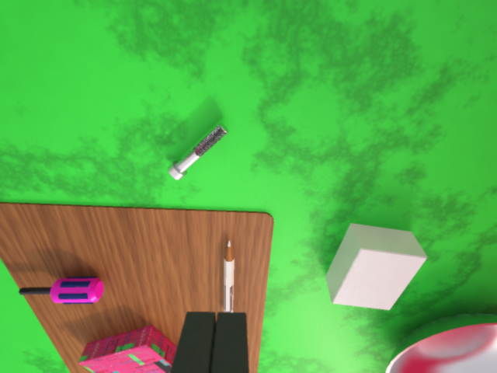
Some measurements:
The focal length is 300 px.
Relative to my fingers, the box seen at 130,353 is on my left.
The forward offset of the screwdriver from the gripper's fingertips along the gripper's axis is 111 millimetres.
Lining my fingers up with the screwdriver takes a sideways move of 146 millimetres to the left.
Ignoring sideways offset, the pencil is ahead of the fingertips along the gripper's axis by 120 millimetres.
